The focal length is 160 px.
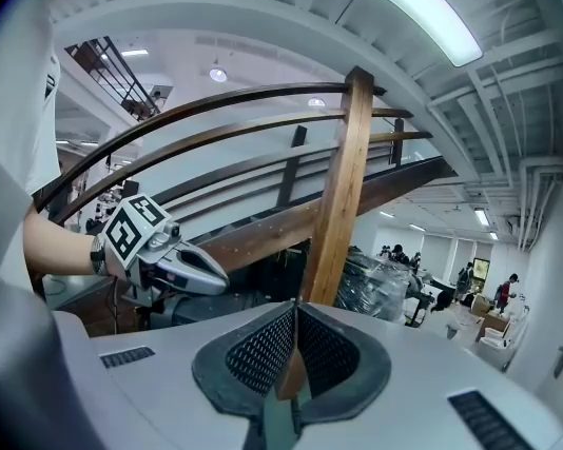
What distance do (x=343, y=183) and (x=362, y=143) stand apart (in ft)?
0.903

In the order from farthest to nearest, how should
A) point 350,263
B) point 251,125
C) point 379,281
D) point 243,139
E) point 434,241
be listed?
point 434,241 > point 243,139 > point 350,263 > point 379,281 > point 251,125

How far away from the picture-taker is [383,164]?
254.8 cm

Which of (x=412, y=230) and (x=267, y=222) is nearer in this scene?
(x=267, y=222)

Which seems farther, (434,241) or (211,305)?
(434,241)

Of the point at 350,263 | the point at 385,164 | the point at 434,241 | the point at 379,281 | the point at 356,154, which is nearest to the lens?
the point at 356,154

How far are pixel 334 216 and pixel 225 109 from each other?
1927mm

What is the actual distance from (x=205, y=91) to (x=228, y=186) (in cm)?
118.9

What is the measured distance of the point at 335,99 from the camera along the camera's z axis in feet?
5.122

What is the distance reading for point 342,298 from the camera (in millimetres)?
1212

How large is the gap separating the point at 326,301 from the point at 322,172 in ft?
6.361

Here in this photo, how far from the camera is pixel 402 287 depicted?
109.1 cm

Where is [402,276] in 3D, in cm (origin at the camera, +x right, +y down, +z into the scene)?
(101.0, 44.4, 108.9)

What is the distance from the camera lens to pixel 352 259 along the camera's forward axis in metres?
1.259

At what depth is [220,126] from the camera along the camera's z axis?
25.10 inches

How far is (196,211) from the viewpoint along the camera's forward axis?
1917mm

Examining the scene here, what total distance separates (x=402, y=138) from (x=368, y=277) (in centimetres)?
109.0

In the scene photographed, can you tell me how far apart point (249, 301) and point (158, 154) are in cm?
90.9

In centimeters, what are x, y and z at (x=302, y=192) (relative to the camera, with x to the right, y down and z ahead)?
(29.0, -46.7, 221.8)

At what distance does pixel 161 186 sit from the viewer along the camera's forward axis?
1736mm

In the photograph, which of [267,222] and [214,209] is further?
[214,209]

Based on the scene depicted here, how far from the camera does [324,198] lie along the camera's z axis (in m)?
0.837

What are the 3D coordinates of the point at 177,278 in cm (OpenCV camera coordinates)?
(-14.6, 7.5, 19.9)
